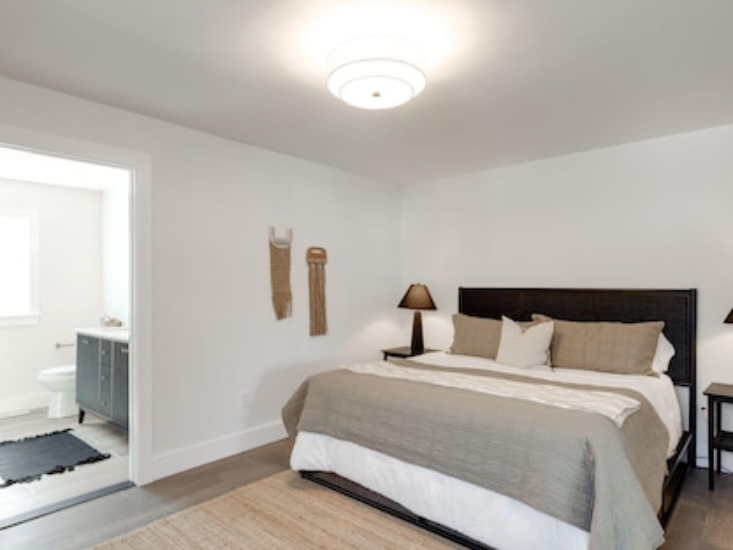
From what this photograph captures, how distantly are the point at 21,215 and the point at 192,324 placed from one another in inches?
112

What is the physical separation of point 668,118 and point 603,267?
3.85ft

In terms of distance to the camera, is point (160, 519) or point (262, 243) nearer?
point (160, 519)

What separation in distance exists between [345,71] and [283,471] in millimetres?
2540

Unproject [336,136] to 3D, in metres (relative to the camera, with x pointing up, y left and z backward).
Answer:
(1.01, 0.22, -3.53)

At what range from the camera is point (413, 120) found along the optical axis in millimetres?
3189

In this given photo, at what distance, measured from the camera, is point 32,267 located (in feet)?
15.9

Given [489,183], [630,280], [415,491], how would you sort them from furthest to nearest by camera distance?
[489,183] → [630,280] → [415,491]

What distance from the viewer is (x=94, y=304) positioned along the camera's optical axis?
5.27 metres

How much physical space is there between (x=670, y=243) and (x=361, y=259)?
8.64 feet

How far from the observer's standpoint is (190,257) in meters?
3.35

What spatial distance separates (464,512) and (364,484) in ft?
2.21

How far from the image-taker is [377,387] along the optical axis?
2701 millimetres

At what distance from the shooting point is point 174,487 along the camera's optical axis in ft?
9.65

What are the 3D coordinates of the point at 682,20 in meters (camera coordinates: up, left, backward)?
(1.04, -1.31, -2.01)

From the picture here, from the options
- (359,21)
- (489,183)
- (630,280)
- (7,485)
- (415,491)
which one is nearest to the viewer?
(359,21)

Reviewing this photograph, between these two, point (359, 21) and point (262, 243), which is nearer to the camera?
point (359, 21)

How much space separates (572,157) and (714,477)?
8.48 feet

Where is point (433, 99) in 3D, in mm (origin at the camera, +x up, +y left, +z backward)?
(1021, -391, -2819)

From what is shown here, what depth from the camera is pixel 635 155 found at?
3.65m

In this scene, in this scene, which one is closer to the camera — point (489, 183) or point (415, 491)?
point (415, 491)

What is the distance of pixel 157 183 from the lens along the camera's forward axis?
3196mm

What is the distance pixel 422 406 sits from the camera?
242 cm
